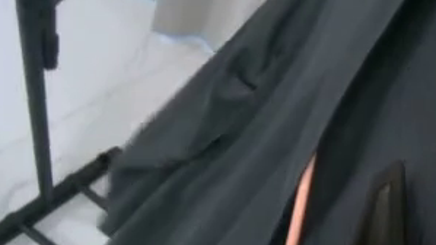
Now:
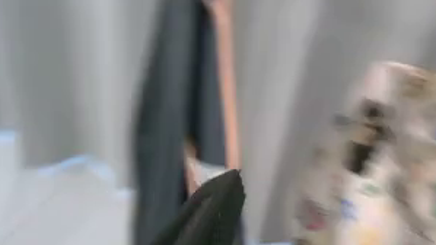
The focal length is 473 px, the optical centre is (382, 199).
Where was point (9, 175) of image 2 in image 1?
[140, 33]
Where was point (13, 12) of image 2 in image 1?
out of view
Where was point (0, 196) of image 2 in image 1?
[129, 48]
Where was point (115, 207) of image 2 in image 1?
hidden
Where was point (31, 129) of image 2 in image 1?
out of view
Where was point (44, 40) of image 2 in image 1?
out of view
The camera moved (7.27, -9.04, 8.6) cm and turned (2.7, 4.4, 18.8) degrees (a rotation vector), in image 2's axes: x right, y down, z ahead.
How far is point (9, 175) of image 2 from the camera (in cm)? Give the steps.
Match in image 1: (140, 33)
Lens distortion: too large to triangulate
Depth by eye ~ 126.3 cm
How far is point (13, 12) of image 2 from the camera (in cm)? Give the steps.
Match in image 1: out of view, so can't triangulate
Depth by eye ~ 102.7 cm
